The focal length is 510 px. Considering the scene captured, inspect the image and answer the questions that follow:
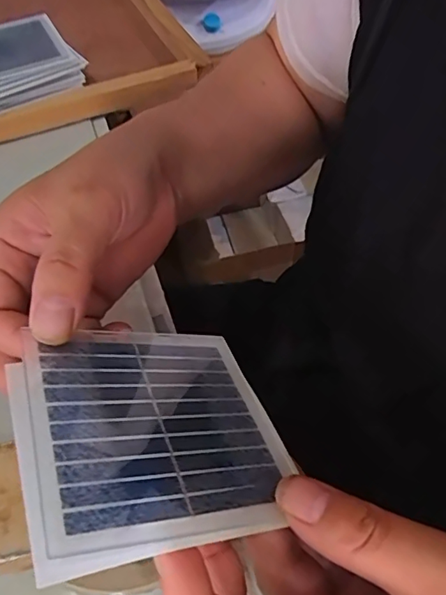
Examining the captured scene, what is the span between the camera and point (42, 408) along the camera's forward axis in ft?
0.553

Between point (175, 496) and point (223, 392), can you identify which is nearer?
point (175, 496)

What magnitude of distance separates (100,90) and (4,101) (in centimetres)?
8.1

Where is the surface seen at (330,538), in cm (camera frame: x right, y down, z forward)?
(3.3, 7.4, 15.8)

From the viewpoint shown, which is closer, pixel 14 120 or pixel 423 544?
pixel 423 544

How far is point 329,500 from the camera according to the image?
6.51 inches

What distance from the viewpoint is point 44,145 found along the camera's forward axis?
0.459 meters

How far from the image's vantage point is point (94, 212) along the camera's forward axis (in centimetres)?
20.4

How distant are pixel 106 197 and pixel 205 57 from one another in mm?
334

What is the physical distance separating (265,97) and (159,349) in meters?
0.200

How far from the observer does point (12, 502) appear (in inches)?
8.18

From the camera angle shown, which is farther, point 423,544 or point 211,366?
point 211,366

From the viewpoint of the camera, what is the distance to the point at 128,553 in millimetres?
142

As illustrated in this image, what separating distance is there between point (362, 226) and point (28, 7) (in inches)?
23.05

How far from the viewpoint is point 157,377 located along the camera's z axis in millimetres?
202

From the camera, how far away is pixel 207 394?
204 mm

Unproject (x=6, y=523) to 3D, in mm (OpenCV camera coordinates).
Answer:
(-87, 91, 203)

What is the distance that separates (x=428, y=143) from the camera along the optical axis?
192 millimetres

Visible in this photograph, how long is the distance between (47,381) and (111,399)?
0.077 ft

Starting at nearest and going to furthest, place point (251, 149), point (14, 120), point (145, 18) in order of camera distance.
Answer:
point (251, 149), point (14, 120), point (145, 18)

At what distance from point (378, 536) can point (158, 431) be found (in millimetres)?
78

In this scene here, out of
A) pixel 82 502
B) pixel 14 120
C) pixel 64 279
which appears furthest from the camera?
pixel 14 120

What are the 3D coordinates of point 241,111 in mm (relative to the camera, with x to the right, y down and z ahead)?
(11, -114, 316)
